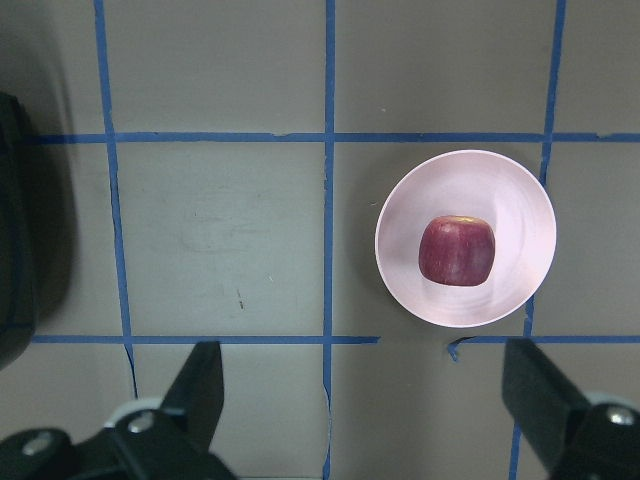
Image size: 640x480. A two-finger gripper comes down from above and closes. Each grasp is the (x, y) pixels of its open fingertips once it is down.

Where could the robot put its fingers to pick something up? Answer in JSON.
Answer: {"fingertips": [[411, 248], [498, 249]]}

